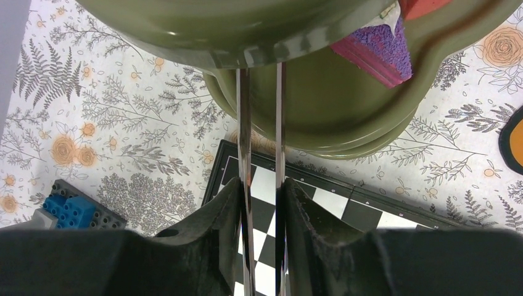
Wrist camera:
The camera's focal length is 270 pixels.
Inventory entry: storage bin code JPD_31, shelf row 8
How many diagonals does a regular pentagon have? A regular pentagon has five diagonals.
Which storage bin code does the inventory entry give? The storage bin code is JPD_31.
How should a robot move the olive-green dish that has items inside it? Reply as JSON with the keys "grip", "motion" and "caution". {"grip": "hold it firmly by the rim", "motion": "lift slowly and keep it level", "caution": "avoid tipping out the contents"}
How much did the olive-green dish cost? Can't tell from the photo.
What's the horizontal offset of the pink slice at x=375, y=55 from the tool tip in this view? Close to 2.3 inches right.
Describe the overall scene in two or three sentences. Dark gripper jaws reach over a surface covered in a pale botanical print with ferns, leafy sprigs and orange flowers. Olive-green dishware fills the top of the view, with a pink wedge-shaped item and something red inside it. A black-and-white checkered board lies below, and blue and dark grey toy-like bricks sit at the lower left.
